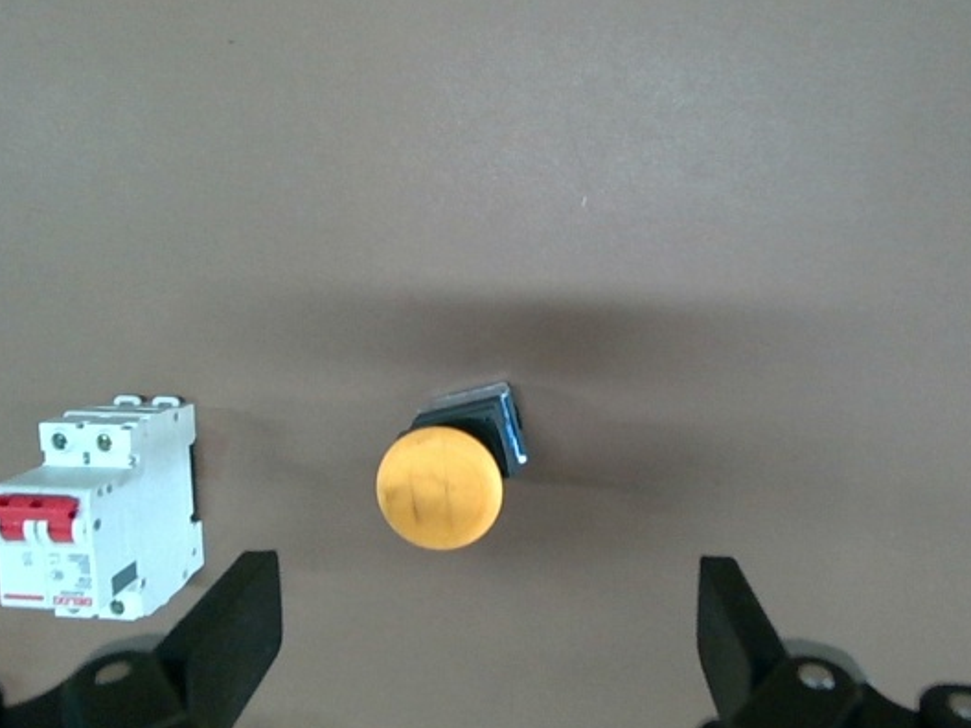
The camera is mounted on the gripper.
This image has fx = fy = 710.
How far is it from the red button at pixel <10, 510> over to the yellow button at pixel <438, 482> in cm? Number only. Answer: 14.8
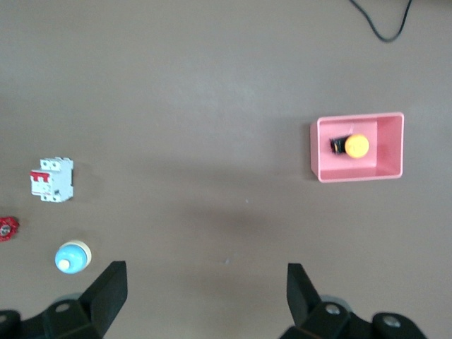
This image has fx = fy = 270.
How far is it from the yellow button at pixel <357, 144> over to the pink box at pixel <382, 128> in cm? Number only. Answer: 10.3
